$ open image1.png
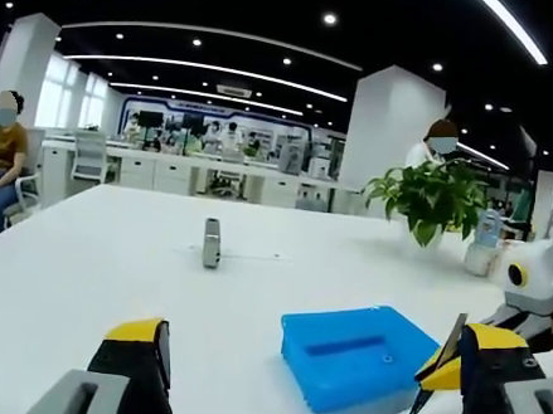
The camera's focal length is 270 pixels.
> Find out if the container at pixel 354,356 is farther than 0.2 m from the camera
yes
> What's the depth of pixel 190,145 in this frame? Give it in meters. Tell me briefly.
5.07 m from the camera.
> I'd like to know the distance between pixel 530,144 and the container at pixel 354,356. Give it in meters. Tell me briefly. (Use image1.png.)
~2.14 m
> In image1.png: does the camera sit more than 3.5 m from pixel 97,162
no
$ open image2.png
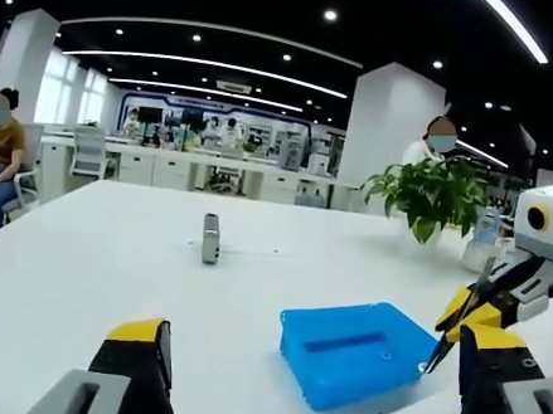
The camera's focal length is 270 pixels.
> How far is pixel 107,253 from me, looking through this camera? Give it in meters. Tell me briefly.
Looks like 0.43 m.
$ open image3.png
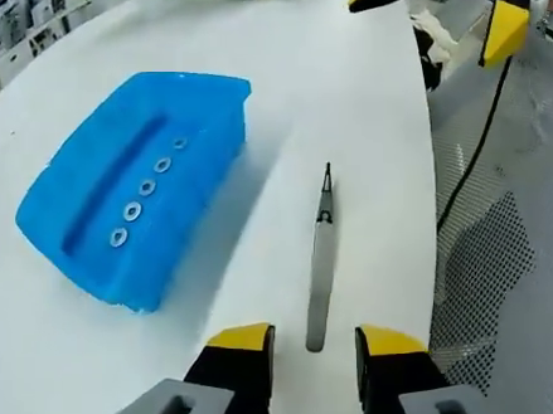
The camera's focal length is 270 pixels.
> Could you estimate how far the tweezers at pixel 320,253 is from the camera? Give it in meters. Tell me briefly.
The tweezers at pixel 320,253 sits about 0.16 m away.
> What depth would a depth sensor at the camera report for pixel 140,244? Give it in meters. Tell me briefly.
It's roughly 0.11 m from the lens.
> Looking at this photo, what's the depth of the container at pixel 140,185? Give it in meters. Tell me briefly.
The container at pixel 140,185 sits about 0.19 m away.
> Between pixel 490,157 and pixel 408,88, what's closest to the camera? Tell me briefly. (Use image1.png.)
The nearer one is pixel 408,88.
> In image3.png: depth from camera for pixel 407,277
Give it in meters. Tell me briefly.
Estimated at 0.15 m.
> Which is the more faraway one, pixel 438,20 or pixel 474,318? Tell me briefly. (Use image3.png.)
That would be pixel 438,20.
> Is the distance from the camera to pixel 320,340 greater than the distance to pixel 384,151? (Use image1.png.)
no
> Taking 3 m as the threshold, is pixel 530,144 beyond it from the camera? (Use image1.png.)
no
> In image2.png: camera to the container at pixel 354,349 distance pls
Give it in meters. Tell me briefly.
0.30 m.
